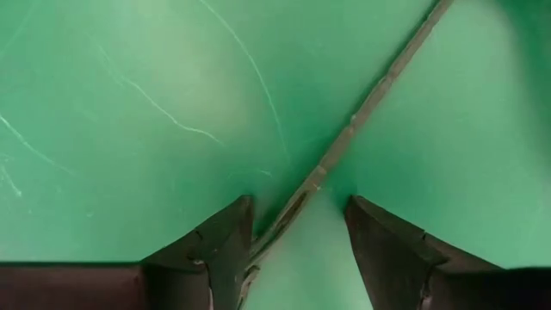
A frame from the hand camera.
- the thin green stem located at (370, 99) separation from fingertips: 4.7 centimetres
